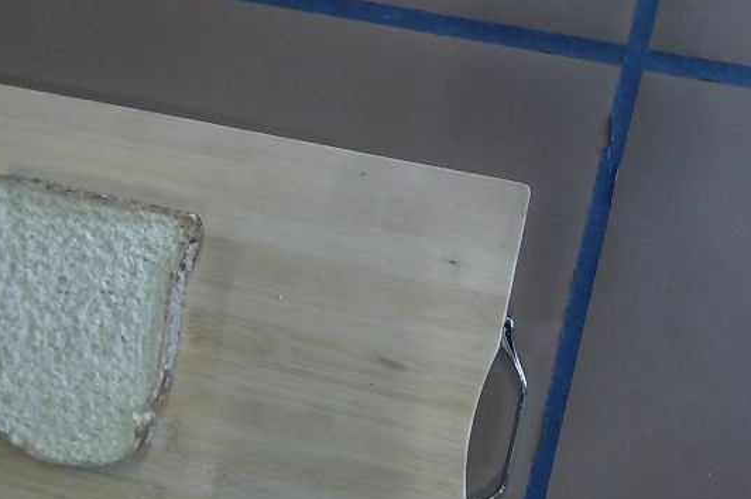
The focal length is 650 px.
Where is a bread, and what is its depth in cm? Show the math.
Location: (83, 271)
Edge pixels: (40, 459), (97, 194)
Apparent size = sqrt((97 - 40)^2 + (459 - 194)^2) = 271 px
Actual size ≈ 14.0 cm
Depth = focal length * actual size / apparent size = 650 * 14.0 / 271 = 33.6 cm
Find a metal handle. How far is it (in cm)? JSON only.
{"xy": [507, 344], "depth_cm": 33.0}
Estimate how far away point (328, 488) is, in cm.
33.0
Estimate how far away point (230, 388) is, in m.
0.334
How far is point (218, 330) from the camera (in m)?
0.334
